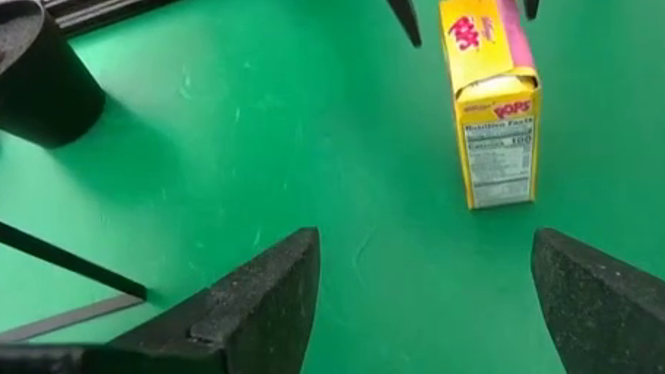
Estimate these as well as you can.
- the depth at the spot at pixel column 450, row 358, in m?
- 0.276 meters
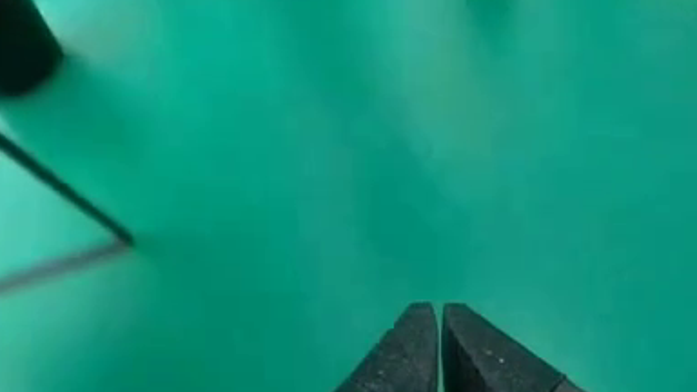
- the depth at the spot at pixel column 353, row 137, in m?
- 0.433 meters
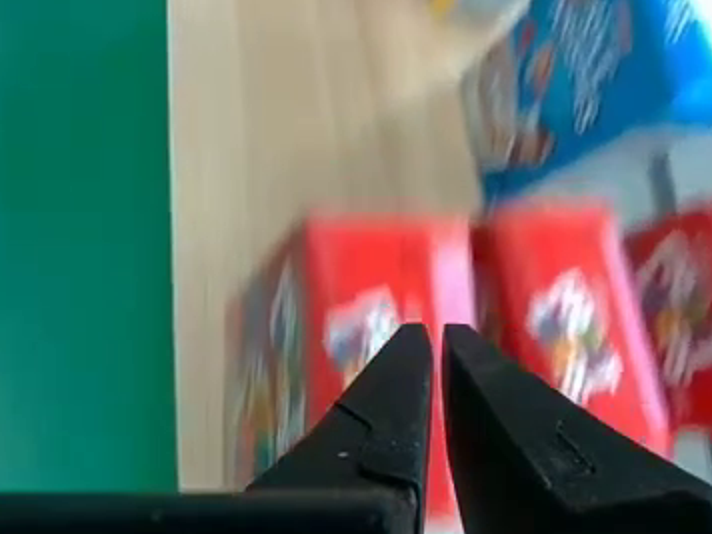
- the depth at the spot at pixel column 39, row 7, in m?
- 0.410 meters
